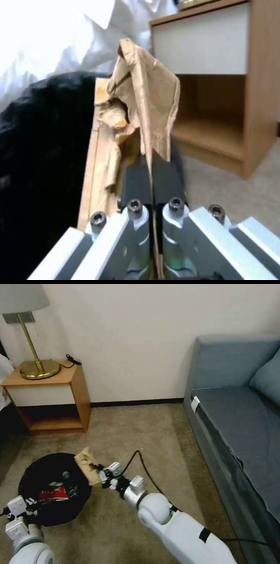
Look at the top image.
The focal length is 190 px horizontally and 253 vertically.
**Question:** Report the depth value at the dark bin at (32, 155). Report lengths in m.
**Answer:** 0.252 m

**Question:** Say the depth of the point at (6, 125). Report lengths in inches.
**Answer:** 9.0 in

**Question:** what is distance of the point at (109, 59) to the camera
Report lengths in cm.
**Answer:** 67.2 cm

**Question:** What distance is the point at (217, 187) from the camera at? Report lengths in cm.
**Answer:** 66.2 cm

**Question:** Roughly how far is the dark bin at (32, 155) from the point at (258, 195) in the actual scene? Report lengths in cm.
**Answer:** 62.9 cm

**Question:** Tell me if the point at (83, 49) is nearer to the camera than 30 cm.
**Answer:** no

